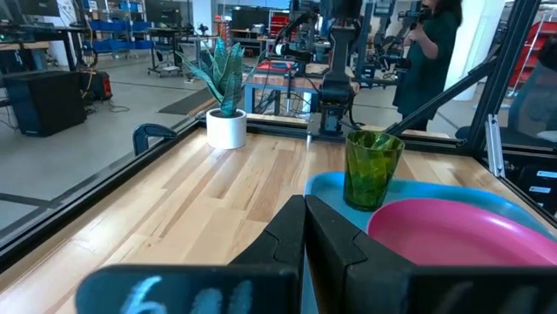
width check, the dark green cup at (364, 175) vs 20 centimetres: is it wider
Format: JSON -> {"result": false}
What's your best estimate of how long the dark green cup at (364, 175) is? I need it in centimeters. Format: JSON -> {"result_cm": 13.3}
How far do you reckon the dark green cup at (364, 175) is from the green plant at (221, 75)? I need it in centimeters. Format: JSON -> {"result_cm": 37.1}
